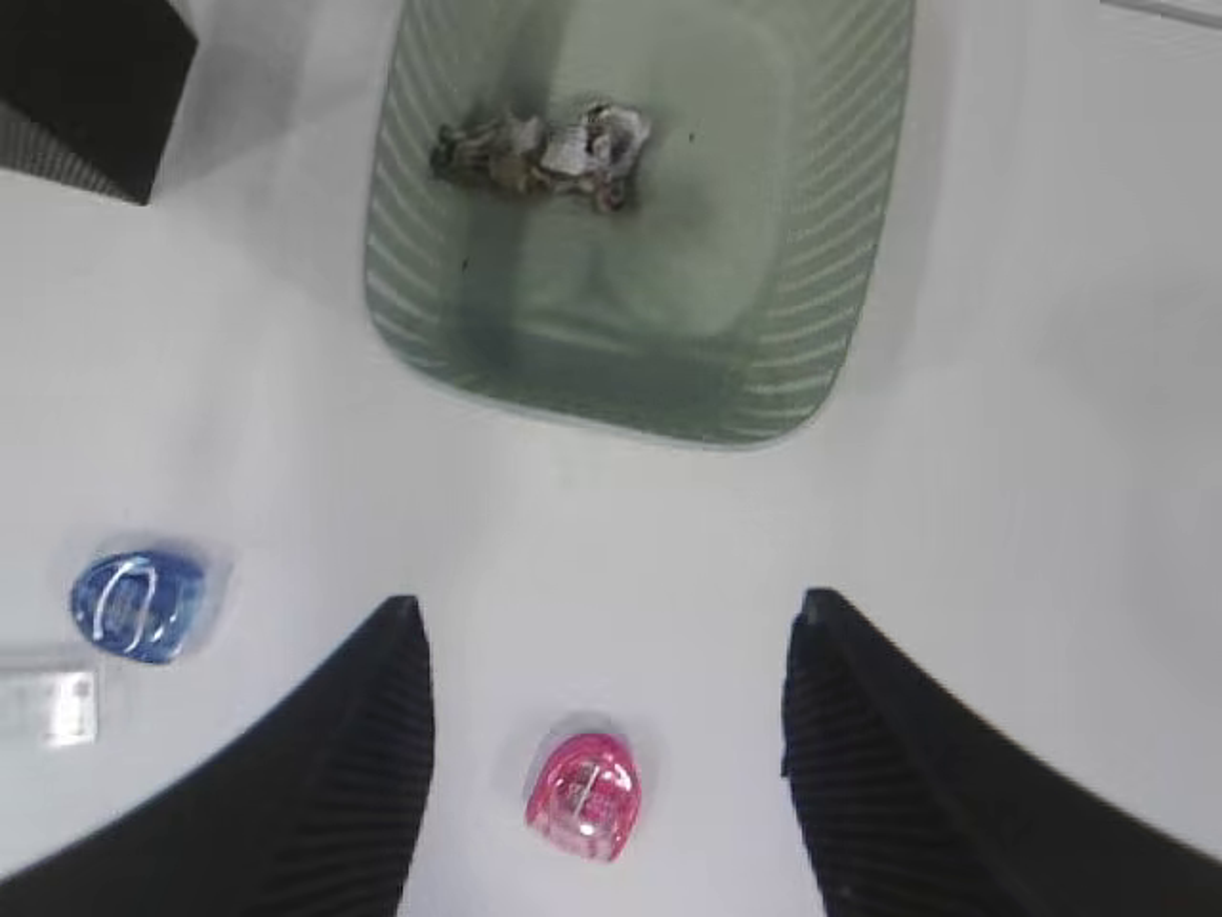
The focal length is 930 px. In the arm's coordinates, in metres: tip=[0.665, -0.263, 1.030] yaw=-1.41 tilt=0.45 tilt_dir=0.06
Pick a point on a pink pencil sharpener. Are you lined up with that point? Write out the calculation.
Pink pencil sharpener: pixel (587, 795)
Going straight down, the gripper lands at: (562, 500)
Error right in the picture: about 0.009 m
Error up in the picture: about -0.104 m
Picture right, in the arm's axes = (cos(yaw), sin(yaw)) = (cos(-1.41), sin(-1.41)) = (0.160, -0.987)
Picture up, in the arm's axes = (-sin(yaw), cos(yaw)) = (0.987, 0.160)
Move = error right * picture right + error up * picture up = 0.009 * (0.160, -0.987) + (-0.104) * (0.987, 0.160) = (-0.101, -0.026) m
New position = tip + move = (0.665, -0.263) + (-0.101, -0.026) = (0.564, -0.289) m
Length of the move = sqrt((-0.101)^2 + (-0.026)^2) = 0.104 m
Lined up (within 0.02 m)? 0.104 >= 0.02, so no
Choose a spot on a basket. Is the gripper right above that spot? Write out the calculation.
Basket: pixel (821, 325)
Going straight down, the gripper lands at: (562, 500)
Error right in the picture: about 0.084 m
Error up in the picture: about 0.059 m
Picture right, in the arm's axes = (cos(yaw), sin(yaw)) = (cos(-1.41), sin(-1.41)) = (0.160, -0.987)
Picture up, in the arm's axes = (-sin(yaw), cos(yaw)) = (0.987, 0.160)
Move = error right * picture right + error up * picture up = 0.084 * (0.160, -0.987) + 0.059 * (0.987, 0.160) = (0.072, -0.073) m
New position = tip + move = (0.665, -0.263) + (0.072, -0.073) = (0.737, -0.336) m
Length of the move = sqrt(0.072^2 + (-0.073)^2) = 0.103 m
Lined up (within 0.02 m)? 0.103 >= 0.02, so no
